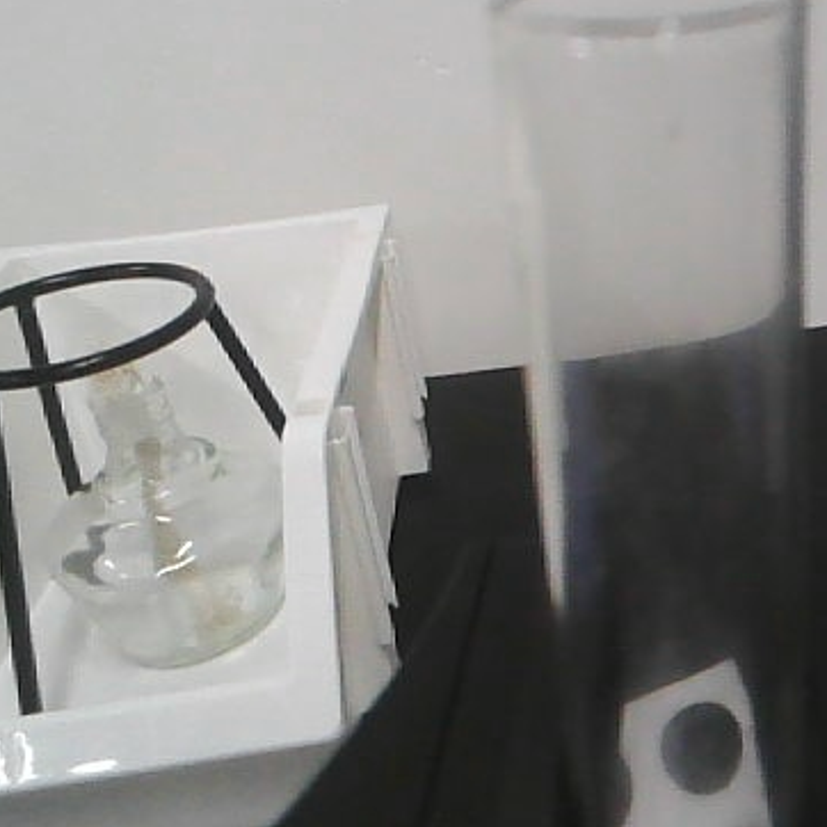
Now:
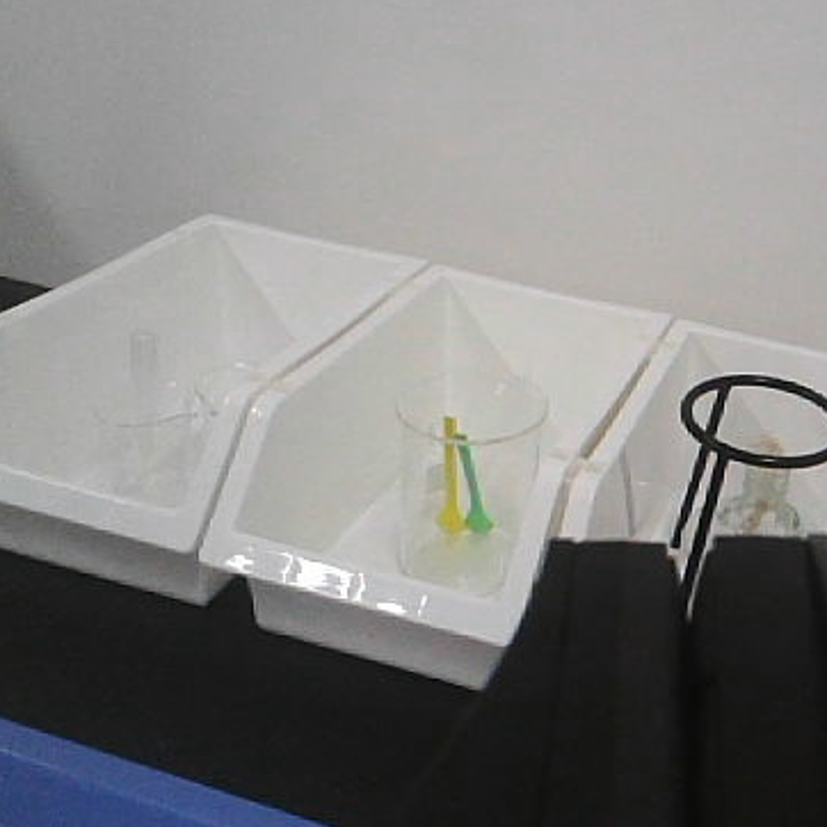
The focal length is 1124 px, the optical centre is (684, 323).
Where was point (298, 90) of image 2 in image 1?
out of view
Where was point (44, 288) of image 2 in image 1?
out of view
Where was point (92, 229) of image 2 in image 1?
out of view
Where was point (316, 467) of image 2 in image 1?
out of view
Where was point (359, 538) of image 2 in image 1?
out of view
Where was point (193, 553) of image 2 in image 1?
out of view
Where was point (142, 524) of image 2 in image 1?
out of view
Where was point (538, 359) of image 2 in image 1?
out of view
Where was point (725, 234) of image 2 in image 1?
[49, 120]
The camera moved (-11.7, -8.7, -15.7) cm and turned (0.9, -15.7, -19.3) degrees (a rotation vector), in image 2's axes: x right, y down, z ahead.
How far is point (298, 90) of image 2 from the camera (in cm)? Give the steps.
Same point in image 1: out of view, so can't triangulate
Estimated depth ~ 74.1 cm
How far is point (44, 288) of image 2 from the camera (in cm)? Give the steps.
Same point in image 1: out of view, so can't triangulate
Estimated depth ~ 85.9 cm
